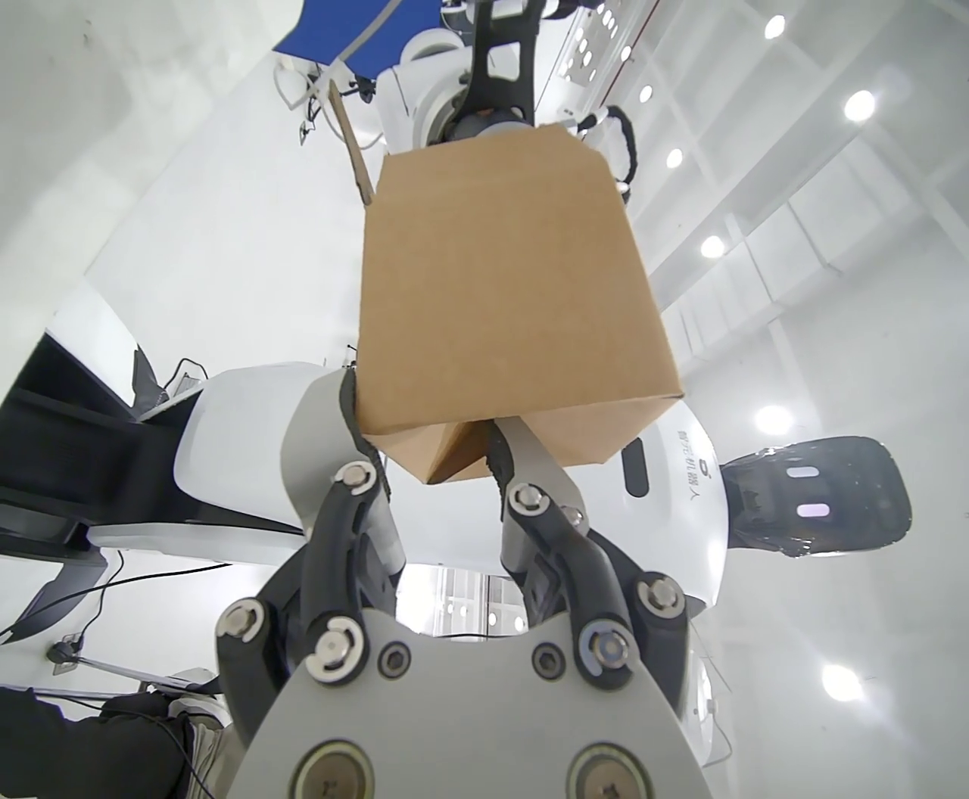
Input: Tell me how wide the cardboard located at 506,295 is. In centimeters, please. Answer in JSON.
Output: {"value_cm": 8.2}
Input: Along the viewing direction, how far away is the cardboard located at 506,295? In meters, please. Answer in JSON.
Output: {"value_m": 0.103}
